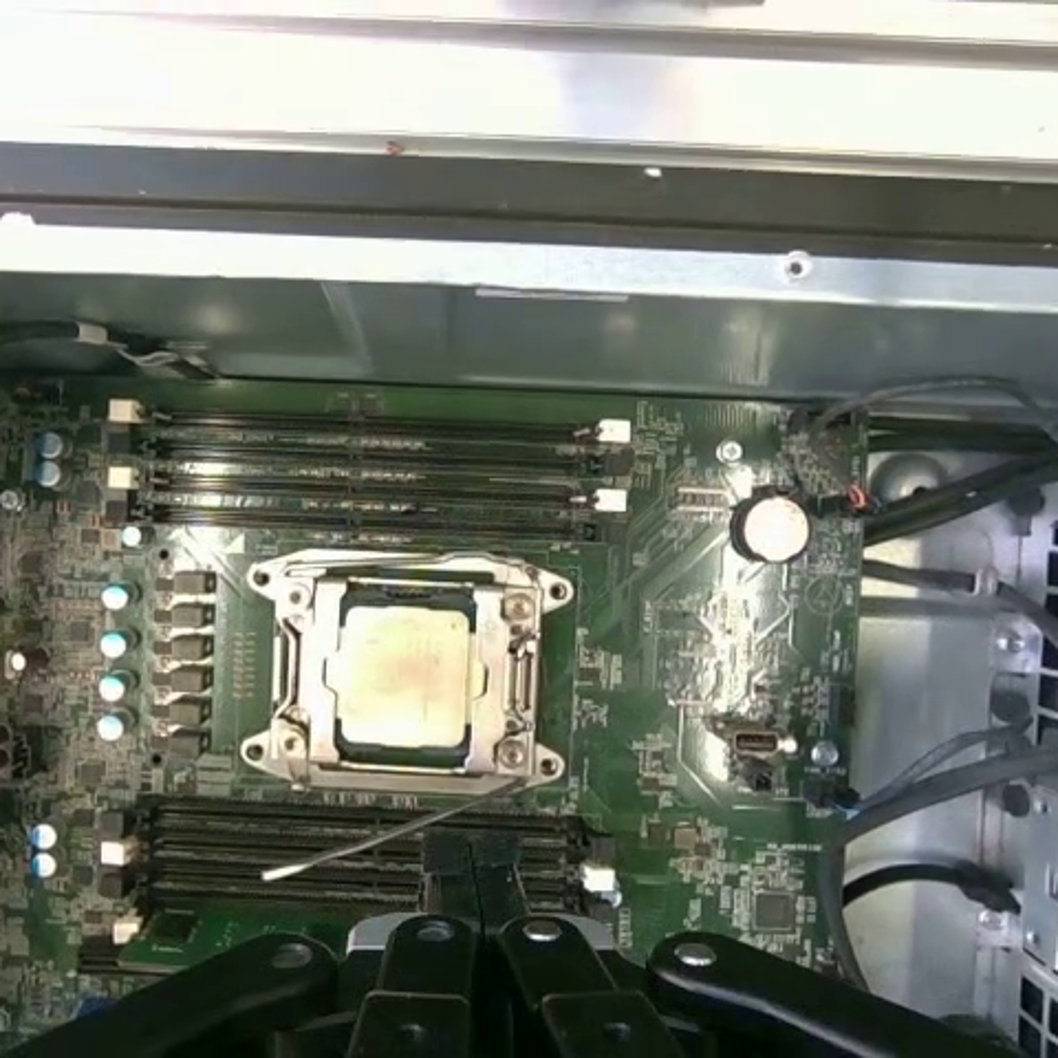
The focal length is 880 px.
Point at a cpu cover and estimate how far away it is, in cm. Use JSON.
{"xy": [527, 591], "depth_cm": 27.3}
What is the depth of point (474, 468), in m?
0.275
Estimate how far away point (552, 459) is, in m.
0.274
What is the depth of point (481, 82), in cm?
29.2
